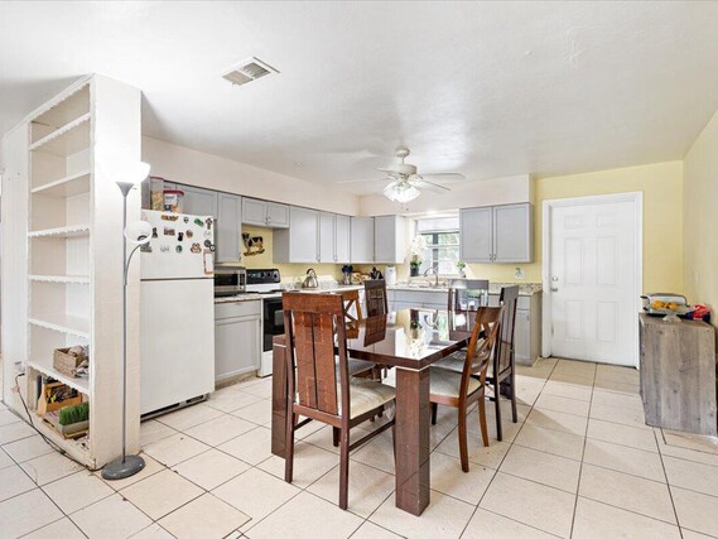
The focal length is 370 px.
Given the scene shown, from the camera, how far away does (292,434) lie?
2085 millimetres

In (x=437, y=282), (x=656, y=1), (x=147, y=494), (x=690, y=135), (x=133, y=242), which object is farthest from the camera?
(x=437, y=282)

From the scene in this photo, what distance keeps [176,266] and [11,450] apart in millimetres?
1607

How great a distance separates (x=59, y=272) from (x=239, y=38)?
101 inches

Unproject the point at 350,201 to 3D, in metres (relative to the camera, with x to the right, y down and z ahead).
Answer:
(-0.15, -1.12, 6.08)

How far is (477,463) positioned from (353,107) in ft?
8.47

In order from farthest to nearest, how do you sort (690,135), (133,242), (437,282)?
(437,282), (690,135), (133,242)

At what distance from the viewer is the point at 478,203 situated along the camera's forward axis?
16.9 ft

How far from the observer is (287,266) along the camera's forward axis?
5.21m

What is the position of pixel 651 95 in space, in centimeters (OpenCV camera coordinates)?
(202, -120, 260)

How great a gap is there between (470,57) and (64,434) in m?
3.52

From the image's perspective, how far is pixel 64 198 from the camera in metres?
3.13

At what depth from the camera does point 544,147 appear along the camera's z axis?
144 inches

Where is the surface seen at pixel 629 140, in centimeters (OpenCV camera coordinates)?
(252, -120, 351)

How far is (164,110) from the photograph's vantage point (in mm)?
2818

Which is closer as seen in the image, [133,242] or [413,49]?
[413,49]

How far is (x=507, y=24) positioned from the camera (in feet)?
5.95

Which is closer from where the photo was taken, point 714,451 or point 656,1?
point 656,1

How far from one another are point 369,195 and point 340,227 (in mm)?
872

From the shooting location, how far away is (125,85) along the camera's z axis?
238cm

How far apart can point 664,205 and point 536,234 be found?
4.36 ft

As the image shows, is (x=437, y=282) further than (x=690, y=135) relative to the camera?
Yes

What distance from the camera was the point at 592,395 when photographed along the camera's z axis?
3.56m
